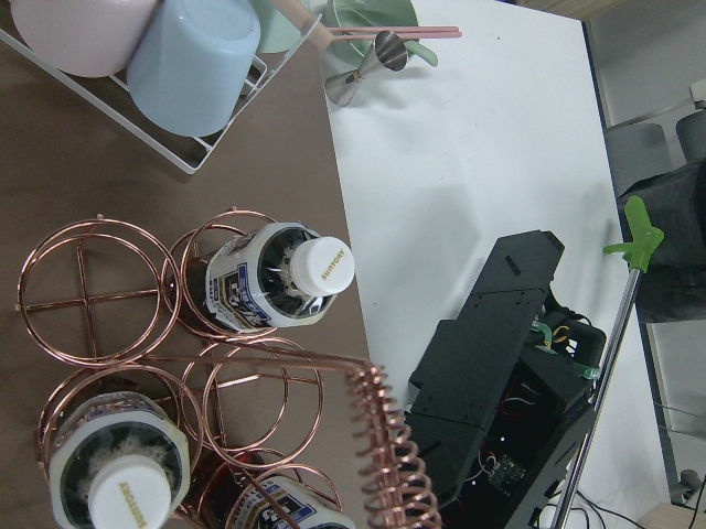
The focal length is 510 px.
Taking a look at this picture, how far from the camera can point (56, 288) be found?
0.389 m

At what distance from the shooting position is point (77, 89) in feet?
1.342

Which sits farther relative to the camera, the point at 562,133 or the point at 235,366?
the point at 562,133

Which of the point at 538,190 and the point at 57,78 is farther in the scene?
the point at 538,190

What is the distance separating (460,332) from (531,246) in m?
0.152

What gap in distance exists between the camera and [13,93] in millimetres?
388

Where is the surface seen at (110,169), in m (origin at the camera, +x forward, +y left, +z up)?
(0.419, 0.198, 0.081)

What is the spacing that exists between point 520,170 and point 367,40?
0.355 m

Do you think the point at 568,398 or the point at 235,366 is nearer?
the point at 235,366

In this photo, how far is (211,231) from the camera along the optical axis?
458 mm

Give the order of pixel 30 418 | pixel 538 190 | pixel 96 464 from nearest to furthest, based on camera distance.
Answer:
1. pixel 96 464
2. pixel 30 418
3. pixel 538 190

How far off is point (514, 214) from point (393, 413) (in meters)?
0.655

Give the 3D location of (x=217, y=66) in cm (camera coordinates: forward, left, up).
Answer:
(32.7, 8.7, 12.8)

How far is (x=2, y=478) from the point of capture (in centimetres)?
35.7

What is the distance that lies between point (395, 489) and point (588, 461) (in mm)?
745

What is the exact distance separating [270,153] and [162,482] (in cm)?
32.6

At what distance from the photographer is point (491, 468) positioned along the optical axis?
55.5 cm

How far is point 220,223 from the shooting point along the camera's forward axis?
46.2 centimetres

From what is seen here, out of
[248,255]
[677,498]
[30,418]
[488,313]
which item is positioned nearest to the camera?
[248,255]

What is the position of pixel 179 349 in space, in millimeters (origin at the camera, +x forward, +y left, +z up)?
(432, 147, -69)

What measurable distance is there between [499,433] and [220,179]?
400 millimetres

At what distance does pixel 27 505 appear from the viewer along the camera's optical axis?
36.2 cm

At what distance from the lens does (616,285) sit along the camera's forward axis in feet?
3.177
